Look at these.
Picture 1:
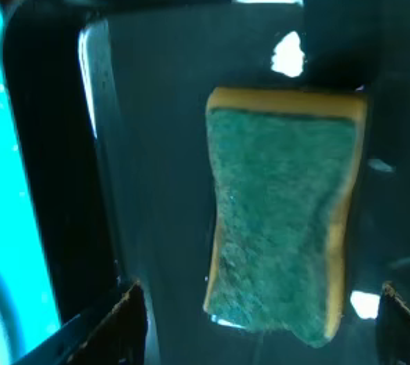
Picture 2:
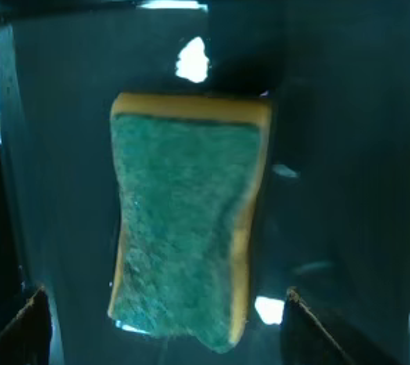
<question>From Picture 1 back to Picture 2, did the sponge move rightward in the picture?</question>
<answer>No.</answer>
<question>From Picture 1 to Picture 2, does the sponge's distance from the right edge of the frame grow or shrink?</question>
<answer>Grow.</answer>
